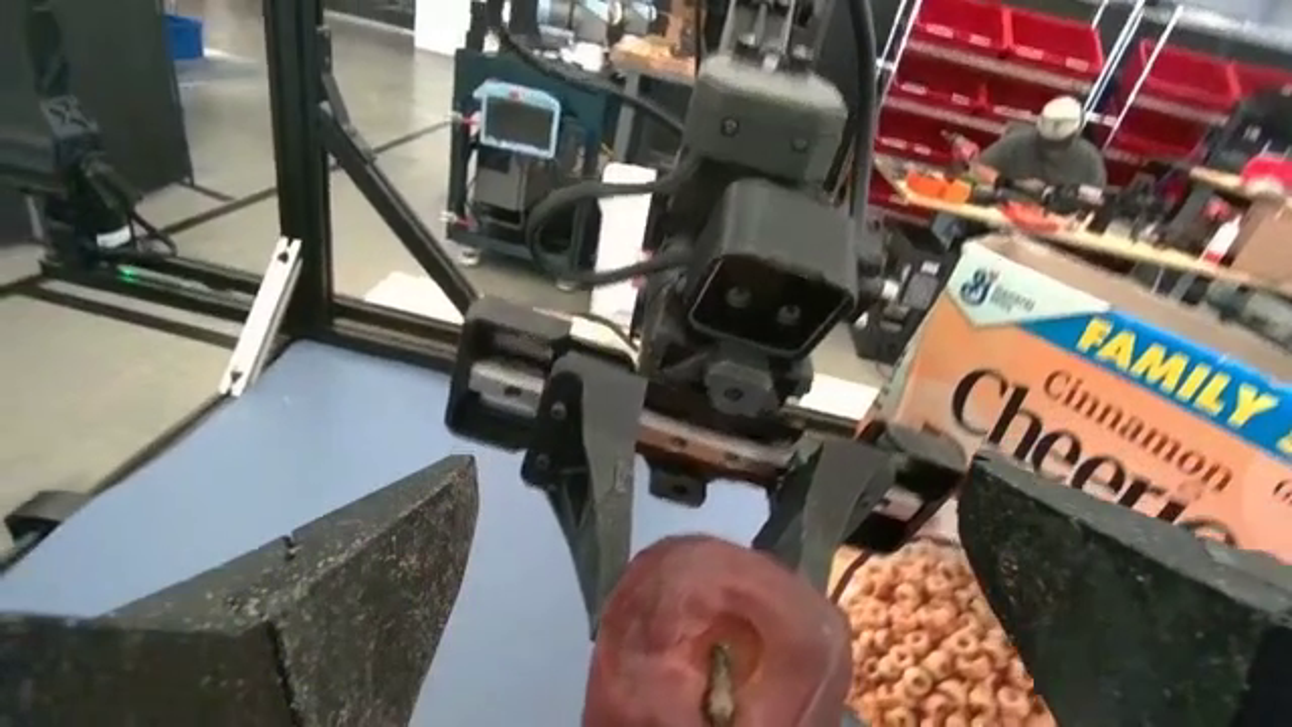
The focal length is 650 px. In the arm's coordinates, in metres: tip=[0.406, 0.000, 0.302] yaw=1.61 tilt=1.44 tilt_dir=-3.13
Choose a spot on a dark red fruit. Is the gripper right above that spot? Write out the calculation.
Dark red fruit: at (711, 608)
Where the gripper would land: (656, 660)
Offset right in the image ≈ 0.010 m
Offset up in the image ≈ 0.009 m
Image right, in the arm's axes = (cos(yaw), sin(yaw)) = (cos(1.61), sin(1.61)) = (-0.039, 0.999)
Image up, in the arm's axes = (-sin(yaw), cos(yaw)) = (-0.999, -0.039)
Move = offset right × image right + offset up × image up = 0.010 × (-0.039, 0.999) + 0.009 × (-0.999, -0.039) = (-0.009, 0.010) m
New position = tip + move = (0.406, 0.000) + (-0.009, 0.010) = (0.397, 0.010) m
Length of the move = √((-0.009)² + 0.010²) = 0.013 m
Lined up (within 0.02 m)? 0.013 < 0.02, so yes
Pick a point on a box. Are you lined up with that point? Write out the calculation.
Box: at (1070, 372)
Where the gripper would land: (656, 660)
Offset right in the image ≈ 0.184 m
Offset up in the image ≈ 0.162 m
Image right, in the arm's axes = (cos(yaw), sin(yaw)) = (cos(1.61), sin(1.61)) = (-0.039, 0.999)
Image up, in the arm's axes = (-sin(yaw), cos(yaw)) = (-0.999, -0.039)
Move = offset right × image right + offset up × image up = 0.184 × (-0.039, 0.999) + 0.162 × (-0.999, -0.039) = (-0.169, 0.177) m
New position = tip + move = (0.406, 0.000) + (-0.169, 0.177) = (0.237, 0.177) m
Length of the move = √((-0.169)² + 0.177²) = 0.245 m
Lined up (within 0.02 m)? 0.245 ≥ 0.02, so no
